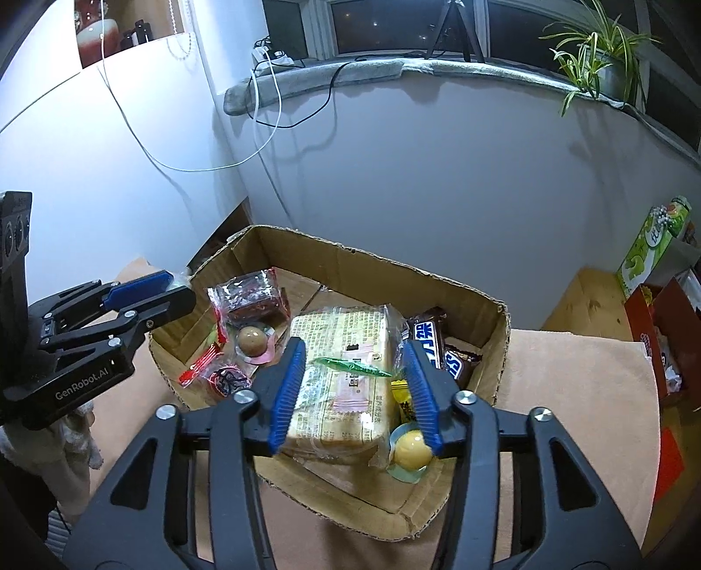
**Question:** ok so pixel x=523, y=220 and pixel x=473, y=258, which one is further away from the camera in this shot
A. pixel x=523, y=220
B. pixel x=473, y=258
**Answer:** B

**Question:** Estimate the distance between the camera and pixel x=226, y=285.
A. 0.416 m
B. 0.229 m
**Answer:** B

**Question:** Find which of pixel x=456, y=194 and pixel x=573, y=360 lies farther from the camera.
A. pixel x=573, y=360
B. pixel x=456, y=194
**Answer:** B

**Question:** Does pixel x=292, y=255 or pixel x=231, y=355 sit farther from the camera?
A. pixel x=292, y=255
B. pixel x=231, y=355
**Answer:** A

**Question:** what is distance between pixel x=292, y=255 and pixel x=573, y=360
A. 2.188 m
B. 0.587 m
C. 1.133 m
D. 0.304 m
**Answer:** D

**Question:** Could you work out the distance between pixel x=456, y=194 and pixel x=523, y=220?
A. 0.080 m
B. 0.378 m
C. 0.174 m
**Answer:** C

